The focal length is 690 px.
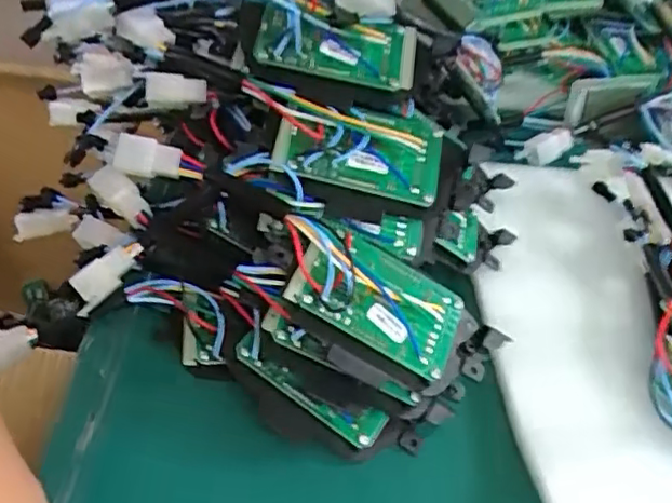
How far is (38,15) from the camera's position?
34.8cm

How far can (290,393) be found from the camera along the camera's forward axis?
321mm

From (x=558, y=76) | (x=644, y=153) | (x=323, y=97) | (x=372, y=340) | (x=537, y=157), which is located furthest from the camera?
(x=558, y=76)

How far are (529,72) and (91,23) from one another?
0.334 metres

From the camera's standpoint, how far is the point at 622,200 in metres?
0.464

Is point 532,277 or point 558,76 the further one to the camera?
point 558,76

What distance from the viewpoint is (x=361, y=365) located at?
0.313m

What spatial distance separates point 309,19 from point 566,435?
0.247 m

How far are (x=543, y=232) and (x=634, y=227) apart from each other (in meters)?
0.053

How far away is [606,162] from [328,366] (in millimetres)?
246

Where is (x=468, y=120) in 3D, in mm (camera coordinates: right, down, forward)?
(97, -96, 502)

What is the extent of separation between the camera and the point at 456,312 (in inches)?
13.45

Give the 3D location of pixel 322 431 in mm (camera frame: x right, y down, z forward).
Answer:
(-6, 83, 319)

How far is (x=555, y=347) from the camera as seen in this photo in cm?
36.0

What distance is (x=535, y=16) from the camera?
0.548 metres

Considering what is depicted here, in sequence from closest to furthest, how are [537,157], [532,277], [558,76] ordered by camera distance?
[532,277] < [537,157] < [558,76]

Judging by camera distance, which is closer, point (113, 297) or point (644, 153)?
point (113, 297)

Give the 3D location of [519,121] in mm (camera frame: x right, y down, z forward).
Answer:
(142, -101, 534)

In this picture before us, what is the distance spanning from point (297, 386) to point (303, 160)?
0.109m

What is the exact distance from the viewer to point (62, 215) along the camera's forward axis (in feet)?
1.344

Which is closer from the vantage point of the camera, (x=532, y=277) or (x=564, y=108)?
(x=532, y=277)

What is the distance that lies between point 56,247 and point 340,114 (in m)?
0.849

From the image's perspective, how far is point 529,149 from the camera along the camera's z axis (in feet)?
1.650
